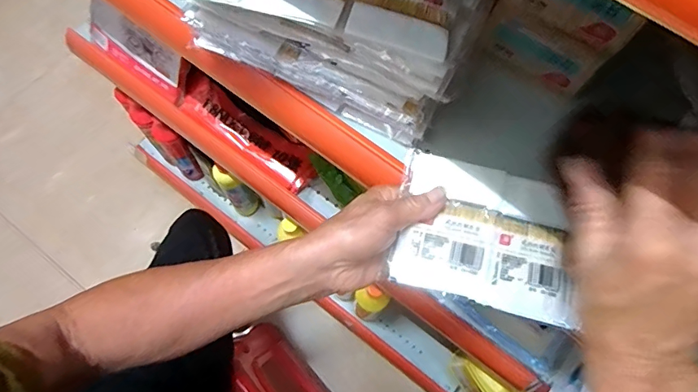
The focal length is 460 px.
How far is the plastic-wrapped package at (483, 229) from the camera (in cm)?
35.4
